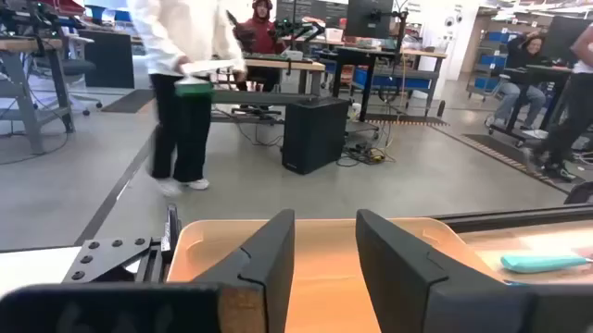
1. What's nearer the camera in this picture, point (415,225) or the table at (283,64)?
point (415,225)
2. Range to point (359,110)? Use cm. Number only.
362.7
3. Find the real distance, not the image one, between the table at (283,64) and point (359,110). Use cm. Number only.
170.5
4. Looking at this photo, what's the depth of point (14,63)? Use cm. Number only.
212.6
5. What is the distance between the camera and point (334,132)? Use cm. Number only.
261.9
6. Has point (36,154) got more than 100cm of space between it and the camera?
Yep.
